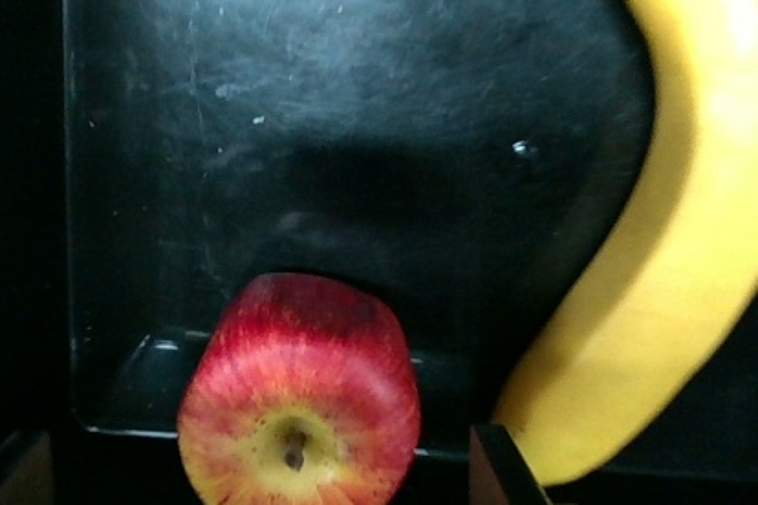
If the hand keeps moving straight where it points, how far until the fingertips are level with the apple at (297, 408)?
1.9 cm

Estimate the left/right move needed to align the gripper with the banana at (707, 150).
Right by 11.8 cm

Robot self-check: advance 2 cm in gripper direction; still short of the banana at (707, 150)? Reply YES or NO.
YES

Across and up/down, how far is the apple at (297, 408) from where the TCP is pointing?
Right by 0.7 cm, up by 0.0 cm

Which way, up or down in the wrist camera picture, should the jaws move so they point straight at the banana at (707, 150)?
Up

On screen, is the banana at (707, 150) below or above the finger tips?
Above

